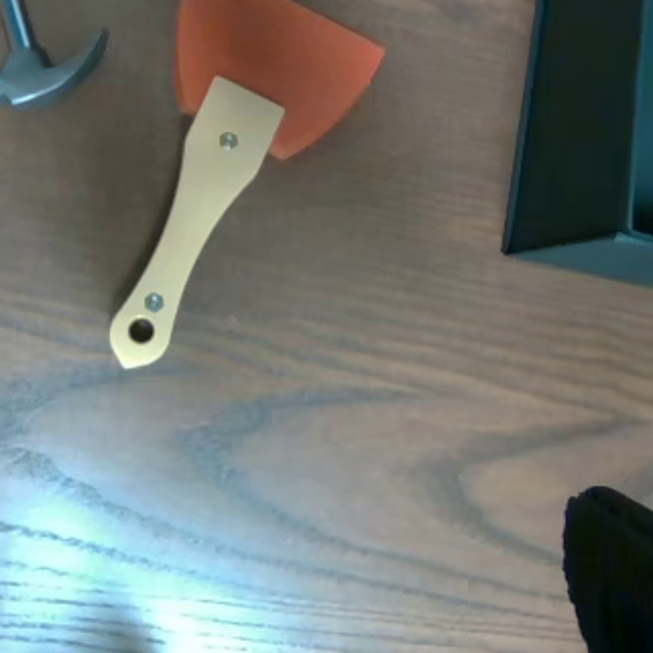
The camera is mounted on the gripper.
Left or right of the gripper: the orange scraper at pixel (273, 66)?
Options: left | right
right
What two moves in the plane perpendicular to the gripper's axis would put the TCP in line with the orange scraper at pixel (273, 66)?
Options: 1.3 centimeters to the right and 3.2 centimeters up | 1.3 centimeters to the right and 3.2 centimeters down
1.3 centimeters to the right and 3.2 centimeters up
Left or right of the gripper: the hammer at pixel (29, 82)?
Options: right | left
left
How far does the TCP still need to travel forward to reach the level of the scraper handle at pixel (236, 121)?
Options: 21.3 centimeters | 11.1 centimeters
21.3 centimeters
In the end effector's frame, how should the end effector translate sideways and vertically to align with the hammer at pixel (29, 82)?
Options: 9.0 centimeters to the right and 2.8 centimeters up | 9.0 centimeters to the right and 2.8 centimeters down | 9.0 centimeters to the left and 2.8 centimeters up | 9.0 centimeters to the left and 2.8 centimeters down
9.0 centimeters to the left and 2.8 centimeters up
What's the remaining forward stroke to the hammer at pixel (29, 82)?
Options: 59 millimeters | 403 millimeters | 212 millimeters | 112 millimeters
212 millimeters
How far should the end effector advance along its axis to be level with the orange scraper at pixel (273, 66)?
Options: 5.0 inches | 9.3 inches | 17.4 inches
9.3 inches
